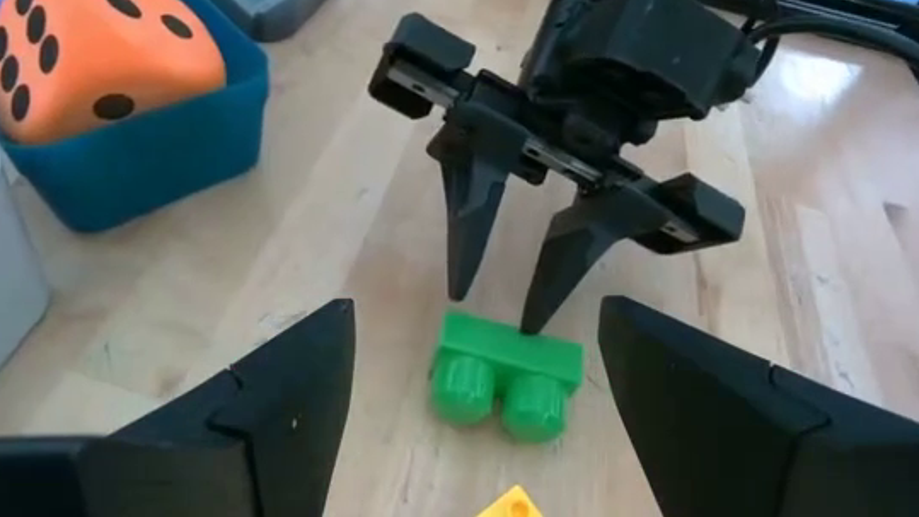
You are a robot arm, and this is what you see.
Operator: Which way is the brick at pixel column 507, row 376 from the fingertips, left or right, and how far?
Robot: Right by 2.6 cm.
